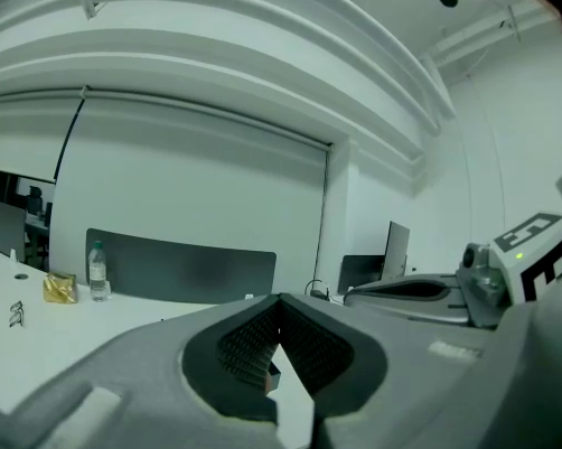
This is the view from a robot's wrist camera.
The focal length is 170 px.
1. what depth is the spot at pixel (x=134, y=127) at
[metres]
0.715m
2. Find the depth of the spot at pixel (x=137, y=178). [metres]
0.749m
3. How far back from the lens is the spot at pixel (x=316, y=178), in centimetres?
119.5cm
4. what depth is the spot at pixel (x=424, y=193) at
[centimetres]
140.0cm
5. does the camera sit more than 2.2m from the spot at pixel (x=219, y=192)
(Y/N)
N
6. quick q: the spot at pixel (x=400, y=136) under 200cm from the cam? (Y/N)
Y
